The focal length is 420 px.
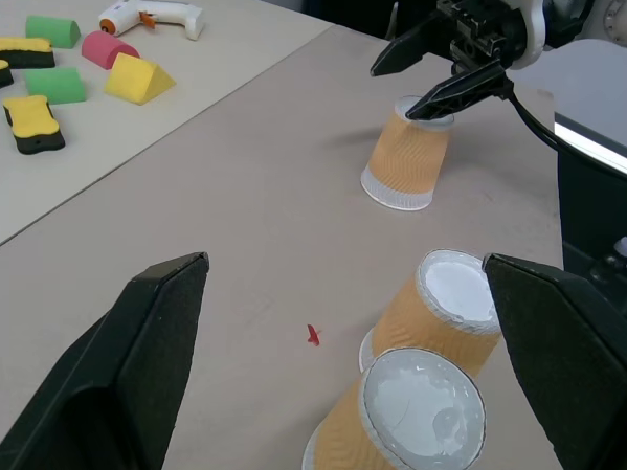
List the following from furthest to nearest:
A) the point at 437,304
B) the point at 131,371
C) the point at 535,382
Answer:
the point at 437,304
the point at 535,382
the point at 131,371

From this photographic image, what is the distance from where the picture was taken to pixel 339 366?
0.25 m

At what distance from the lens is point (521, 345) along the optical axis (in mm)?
87

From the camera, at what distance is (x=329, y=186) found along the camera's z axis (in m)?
0.39

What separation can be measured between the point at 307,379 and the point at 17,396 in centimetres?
15.1

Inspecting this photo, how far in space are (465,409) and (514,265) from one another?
8.8 cm

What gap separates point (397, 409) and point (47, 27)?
0.57 m

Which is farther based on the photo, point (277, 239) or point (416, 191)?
point (416, 191)

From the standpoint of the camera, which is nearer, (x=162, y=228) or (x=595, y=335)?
(x=595, y=335)

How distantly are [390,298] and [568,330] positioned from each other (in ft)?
0.75

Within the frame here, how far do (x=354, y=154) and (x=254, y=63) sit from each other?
228mm

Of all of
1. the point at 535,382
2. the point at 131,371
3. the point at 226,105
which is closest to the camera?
the point at 131,371

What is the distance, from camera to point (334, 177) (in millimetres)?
397

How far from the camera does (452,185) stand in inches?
16.73

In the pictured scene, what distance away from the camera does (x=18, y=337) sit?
0.751 feet

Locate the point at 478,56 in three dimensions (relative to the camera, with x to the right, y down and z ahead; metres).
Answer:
(0.131, -0.142, 0.327)

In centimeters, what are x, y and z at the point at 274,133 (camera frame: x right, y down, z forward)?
(-4.0, -10.6, 43.6)

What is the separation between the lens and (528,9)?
309 millimetres

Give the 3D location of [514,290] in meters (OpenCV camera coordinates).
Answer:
(0.044, 0.012, 0.091)

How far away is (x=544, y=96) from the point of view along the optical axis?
2.134 ft

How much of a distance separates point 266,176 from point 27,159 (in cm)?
19.9

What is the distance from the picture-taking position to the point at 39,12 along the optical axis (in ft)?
1.82

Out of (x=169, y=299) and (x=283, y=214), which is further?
(x=283, y=214)
